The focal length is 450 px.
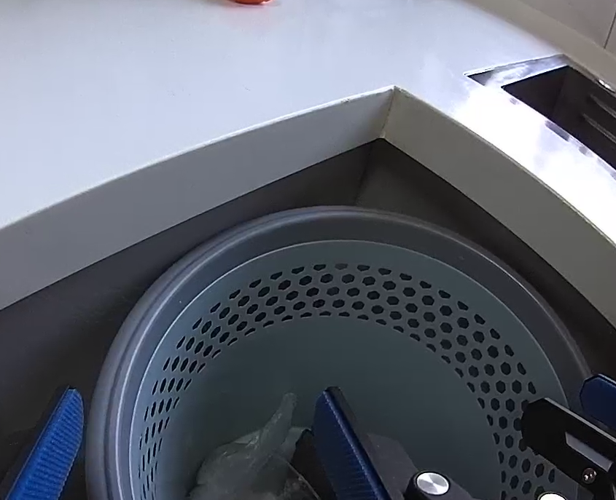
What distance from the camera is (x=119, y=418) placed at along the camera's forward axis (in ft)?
0.493

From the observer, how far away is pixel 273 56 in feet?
0.821

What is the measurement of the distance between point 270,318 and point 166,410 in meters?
0.093

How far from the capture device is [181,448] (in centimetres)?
28.1

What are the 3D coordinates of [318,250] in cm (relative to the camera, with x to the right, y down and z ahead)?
(0.6, 0.0, 26.5)

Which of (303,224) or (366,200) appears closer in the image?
(303,224)

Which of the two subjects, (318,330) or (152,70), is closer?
(152,70)

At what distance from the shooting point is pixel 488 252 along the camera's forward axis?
26.4 centimetres

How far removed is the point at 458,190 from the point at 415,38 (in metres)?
0.178

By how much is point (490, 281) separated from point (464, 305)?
0.027 m

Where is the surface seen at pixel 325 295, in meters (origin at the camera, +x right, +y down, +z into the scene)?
(0.012, 0.030, 0.298)

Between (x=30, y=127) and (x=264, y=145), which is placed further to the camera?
(x=264, y=145)

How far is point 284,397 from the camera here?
0.358 metres

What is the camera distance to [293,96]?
0.213 m

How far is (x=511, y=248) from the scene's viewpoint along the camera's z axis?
0.255 metres

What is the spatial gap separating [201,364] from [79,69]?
18.7 cm

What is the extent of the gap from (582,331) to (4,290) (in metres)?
0.300

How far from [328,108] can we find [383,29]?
0.192 meters

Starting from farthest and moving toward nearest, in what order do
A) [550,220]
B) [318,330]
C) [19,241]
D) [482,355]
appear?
[318,330] → [482,355] → [550,220] → [19,241]

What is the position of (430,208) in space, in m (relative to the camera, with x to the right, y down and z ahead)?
(0.084, -0.028, 0.296)

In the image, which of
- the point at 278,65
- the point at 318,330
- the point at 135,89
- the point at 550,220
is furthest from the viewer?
the point at 318,330

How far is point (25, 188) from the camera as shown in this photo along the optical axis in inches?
5.13

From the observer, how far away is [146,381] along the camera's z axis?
0.185 m
